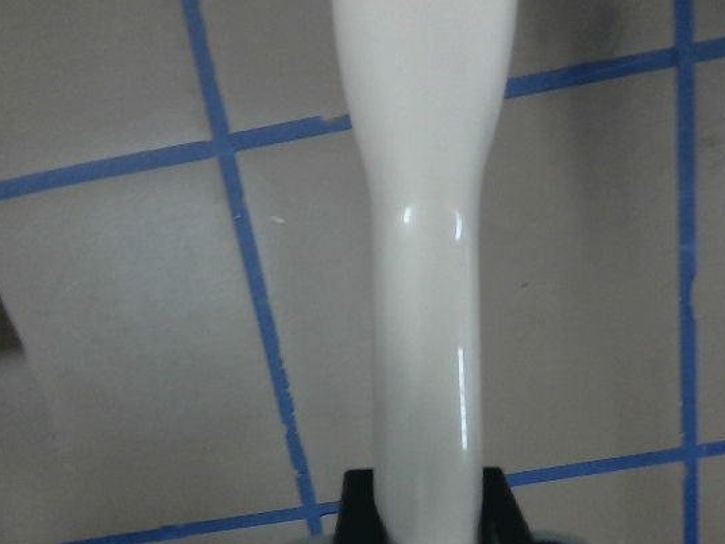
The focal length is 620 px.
- What's the camera depth reading for pixel (x=587, y=39)? (Unit: centimetres) Round it. Use a full sentence.
- From the viewpoint of this photo, pixel (x=587, y=39) is 32 cm away.
- what is distance of pixel (x=297, y=54) to the camera
(Unit: centimetres) Round it. Tell me briefly.
- The photo places pixel (x=297, y=54) at a depth of 32 cm.
- Tell me which of pixel (x=602, y=523) and pixel (x=681, y=249) sits nearer to the lens. Use a full sentence.
- Comparing pixel (x=602, y=523) and pixel (x=681, y=249), the smaller distance from the camera belongs to pixel (x=681, y=249).
- How far is pixel (x=681, y=249) located from pixel (x=297, y=54)? (Unit: centimetres) Round it. Use a full sentence.
- In the real scene, pixel (x=681, y=249) and pixel (x=297, y=54) are separated by 24 cm, point to point.
- What distance separates pixel (x=602, y=523) from pixel (x=587, y=39)? (Unit: centimetres) Round it. Tell me briefly.
- Going straight from pixel (x=602, y=523) to pixel (x=587, y=39) covers 30 cm.
- Where along the depth axis is pixel (x=457, y=92), counting from the camera? (Unit: centimetres) Round it. Tell me briefly.
- Pixel (x=457, y=92) sits 13 cm from the camera.
